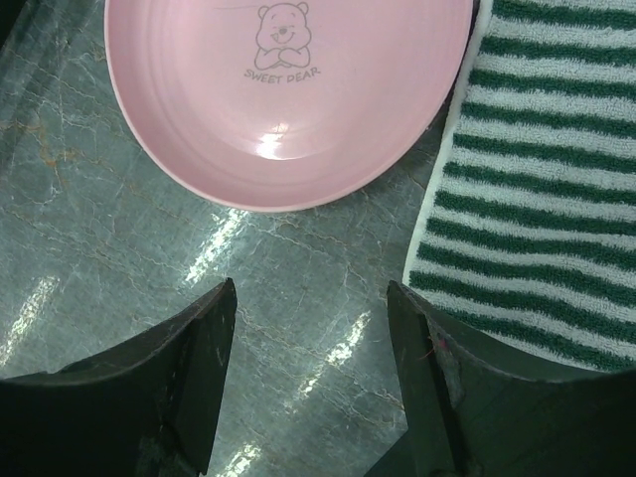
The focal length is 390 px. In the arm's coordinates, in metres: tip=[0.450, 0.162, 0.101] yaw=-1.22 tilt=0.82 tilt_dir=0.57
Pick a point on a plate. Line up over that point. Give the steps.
Plate: pixel (272, 106)
Spot straight below the gripper: (344, 263)
Offset right in the image ≈ -0.041 m
Offset up in the image ≈ 0.093 m
Image right, in the arm's axes = (cos(yaw), sin(yaw)) = (cos(-1.22), sin(-1.22)) = (0.344, -0.939)
Image up, in the arm's axes = (-sin(yaw), cos(yaw)) = (0.939, 0.344)
Move = offset right * image right + offset up * image up = -0.041 * (0.344, -0.939) + 0.093 * (0.939, 0.344) = (0.073, 0.070) m
Target = tip + move = (0.450, 0.162) + (0.073, 0.070) = (0.523, 0.232) m
Distance to move = sqrt(0.073^2 + 0.070^2) = 0.101 m
Lined up already (within 0.02 m)? 0.101 >= 0.02, so no
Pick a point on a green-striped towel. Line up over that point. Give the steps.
Green-striped towel: pixel (522, 250)
Spot straight below the gripper: (344, 263)
Offset right in the image ≈ 0.092 m
Offset up in the image ≈ 0.011 m
Image right, in the arm's axes = (cos(yaw), sin(yaw)) = (cos(-1.22), sin(-1.22)) = (0.344, -0.939)
Image up, in the arm's axes = (-sin(yaw), cos(yaw)) = (0.939, 0.344)
Move = offset right * image right + offset up * image up = 0.092 * (0.344, -0.939) + 0.011 * (0.939, 0.344) = (0.042, -0.083) m
Target = tip + move = (0.450, 0.162) + (0.042, -0.083) = (0.492, 0.079) m
Distance to move = sqrt(0.042^2 + (-0.083)^2) = 0.093 m
Lined up already (within 0.02 m)? 0.093 >= 0.02, so no
